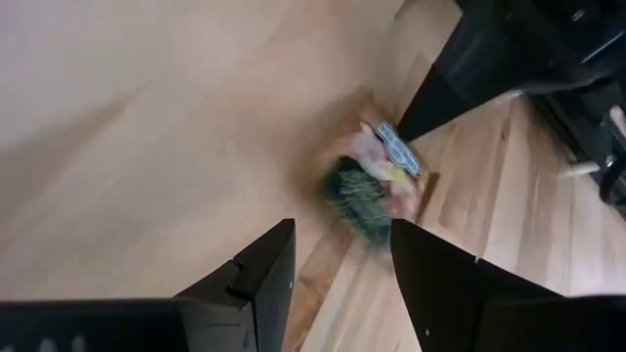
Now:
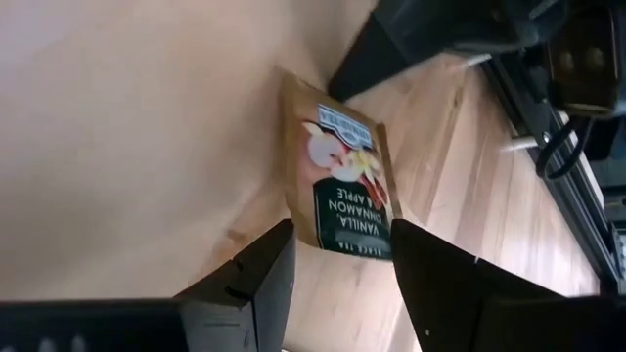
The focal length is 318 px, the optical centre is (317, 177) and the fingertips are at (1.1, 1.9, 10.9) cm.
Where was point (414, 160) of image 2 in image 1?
[464, 197]
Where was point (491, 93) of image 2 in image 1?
[541, 121]
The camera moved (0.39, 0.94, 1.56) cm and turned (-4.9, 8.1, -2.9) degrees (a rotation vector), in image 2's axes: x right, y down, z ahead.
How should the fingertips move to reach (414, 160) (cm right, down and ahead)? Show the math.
Match in image 1: (464, 197)
Lens distortion: small
With the camera's turn undone = (464, 197) rotated by (4.9, -8.1, 2.9) degrees = (412, 175)
Parallax in y = 175 - 160 = 15 px
Pixels from centre = 175 - 177 = -2 px
Depth = (focal length × move down - pixels from centre × move ahead) / parallax = (318 × 0.94 - (-2) × 1.56) / 15 = (298.92 - (-3.12)) / 15 = 302.04 / 15 = 20.1 cm
Right of the camera = (x - centre x) × depth / focal length = (414 - 317) × 20.1 / 318 = 6.1 cm
Down from the camera = (y - centre y) × depth / focal length = (160 - 177) × 20.1 / 318 = -1.1 cm
From the fingertips = (right, down, depth) - fingertips = (6.1, -1.1, 20.1) - (1.1, 1.9, 10.9) = (5.0, -3.0, 9.2) cm
Would the fingertips close on that exact spot? no
